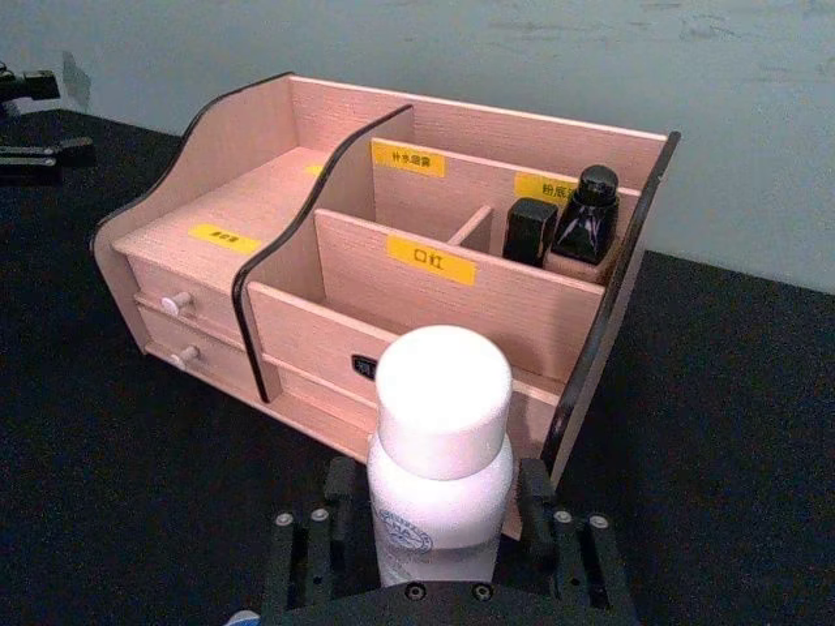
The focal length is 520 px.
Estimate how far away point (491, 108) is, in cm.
31.9
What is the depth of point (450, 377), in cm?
12.6
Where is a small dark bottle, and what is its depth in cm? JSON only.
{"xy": [583, 235], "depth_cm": 23.3}
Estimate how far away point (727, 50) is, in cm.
34.2
